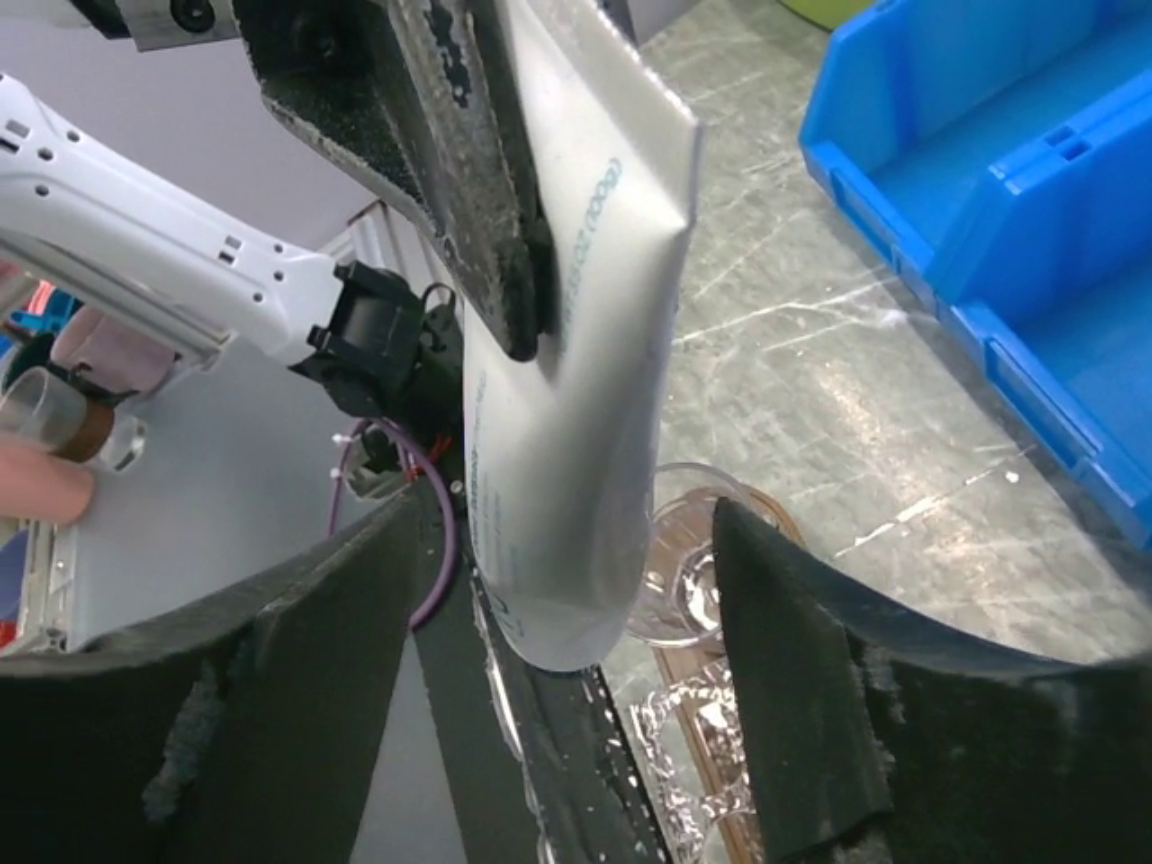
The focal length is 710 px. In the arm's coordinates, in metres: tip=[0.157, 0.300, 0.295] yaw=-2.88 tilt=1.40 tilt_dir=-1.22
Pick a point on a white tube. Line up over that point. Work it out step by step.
White tube: at (562, 423)
Going straight down, the gripper lands at: (826, 695)
Offset right in the picture: about 0.039 m (as if seen from straight overhead; perspective puts the point's pixel left of the landing spot)
Offset up in the picture: about -0.022 m (as if seen from straight overhead; perspective puts the point's pixel above the landing spot)
Picture right, in the arm's axes = (cos(yaw), sin(yaw)) = (cos(-2.88), sin(-2.88)) = (-0.966, -0.259)
Picture up, in the arm's axes = (-sin(yaw), cos(yaw)) = (0.259, -0.966)
Move = offset right * picture right + offset up * picture up = 0.039 * (-0.966, -0.259) + (-0.022) * (0.259, -0.966) = (-0.043, 0.011) m
New position = tip + move = (0.157, 0.300) + (-0.043, 0.011) = (0.114, 0.311) m
Distance to move = sqrt((-0.043)^2 + 0.011^2) = 0.044 m
Lined up before the move (within 0.02 m)? 0.044 >= 0.02, so no
